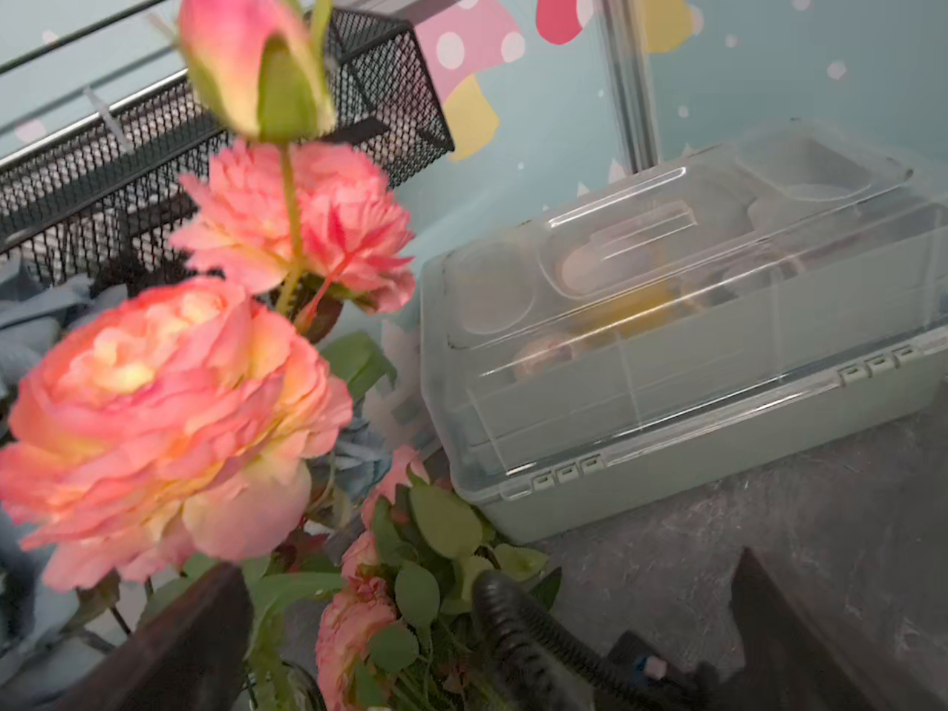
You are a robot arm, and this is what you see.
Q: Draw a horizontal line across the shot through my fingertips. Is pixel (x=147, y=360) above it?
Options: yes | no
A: yes
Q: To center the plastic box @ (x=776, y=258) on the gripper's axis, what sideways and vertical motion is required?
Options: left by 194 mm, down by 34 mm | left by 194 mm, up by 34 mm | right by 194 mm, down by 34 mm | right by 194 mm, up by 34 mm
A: right by 194 mm, down by 34 mm
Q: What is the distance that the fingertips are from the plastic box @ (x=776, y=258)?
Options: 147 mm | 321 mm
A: 321 mm
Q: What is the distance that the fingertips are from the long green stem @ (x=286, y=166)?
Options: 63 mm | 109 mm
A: 109 mm
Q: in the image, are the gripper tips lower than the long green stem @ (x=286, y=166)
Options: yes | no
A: yes
